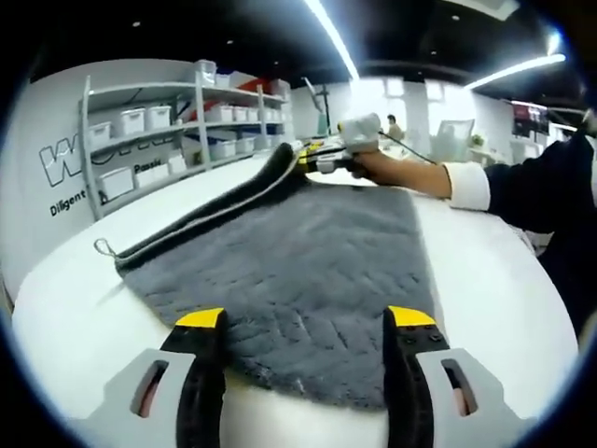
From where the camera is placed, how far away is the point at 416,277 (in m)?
0.142

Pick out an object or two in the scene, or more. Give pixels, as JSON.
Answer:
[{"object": "white desk", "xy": [65, 308]}]

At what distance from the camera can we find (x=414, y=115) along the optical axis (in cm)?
451.5

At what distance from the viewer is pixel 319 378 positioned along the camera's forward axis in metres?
0.083

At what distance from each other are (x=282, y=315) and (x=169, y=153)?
9.932 ft

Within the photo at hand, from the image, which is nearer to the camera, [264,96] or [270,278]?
[270,278]

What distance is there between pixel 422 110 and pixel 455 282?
635.7 cm

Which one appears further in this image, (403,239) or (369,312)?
(403,239)

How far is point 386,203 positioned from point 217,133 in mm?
3704

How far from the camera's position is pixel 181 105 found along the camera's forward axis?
7.290ft

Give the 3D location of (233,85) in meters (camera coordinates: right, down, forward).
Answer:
(-1.435, -2.891, 3.258)

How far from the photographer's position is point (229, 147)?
9.358ft

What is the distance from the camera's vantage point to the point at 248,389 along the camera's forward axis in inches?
3.23

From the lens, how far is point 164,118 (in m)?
1.549

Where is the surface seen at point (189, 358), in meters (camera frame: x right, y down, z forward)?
(-0.048, 0.058, 0.060)

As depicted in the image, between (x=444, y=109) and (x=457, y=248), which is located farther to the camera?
(x=444, y=109)

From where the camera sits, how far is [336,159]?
357 mm

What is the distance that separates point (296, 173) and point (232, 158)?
282.9 cm
